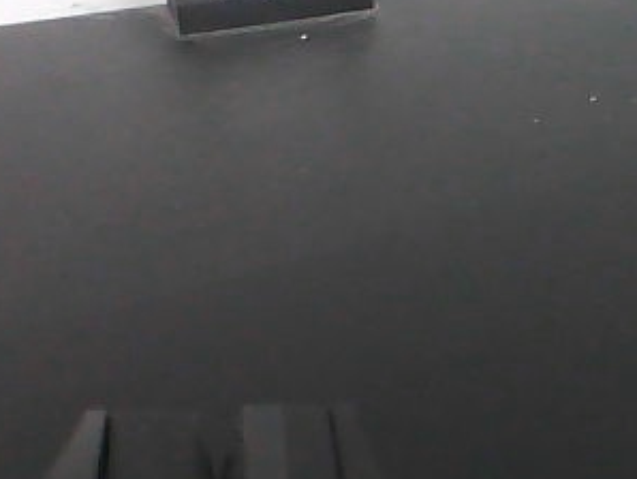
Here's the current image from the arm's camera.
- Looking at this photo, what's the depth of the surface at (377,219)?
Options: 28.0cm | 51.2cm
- 51.2cm
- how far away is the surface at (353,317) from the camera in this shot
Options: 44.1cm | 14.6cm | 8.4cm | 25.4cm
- 44.1cm
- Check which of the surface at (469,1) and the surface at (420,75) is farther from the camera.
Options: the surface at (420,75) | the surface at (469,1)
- the surface at (469,1)
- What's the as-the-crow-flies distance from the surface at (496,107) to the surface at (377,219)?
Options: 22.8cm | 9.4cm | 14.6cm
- 14.6cm
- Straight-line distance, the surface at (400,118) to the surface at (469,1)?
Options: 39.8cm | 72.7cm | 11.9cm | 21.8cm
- 21.8cm
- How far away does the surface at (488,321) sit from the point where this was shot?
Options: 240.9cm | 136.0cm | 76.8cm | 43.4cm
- 43.4cm
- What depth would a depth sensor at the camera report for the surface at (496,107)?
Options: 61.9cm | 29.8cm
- 61.9cm
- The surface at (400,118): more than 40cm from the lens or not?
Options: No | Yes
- Yes
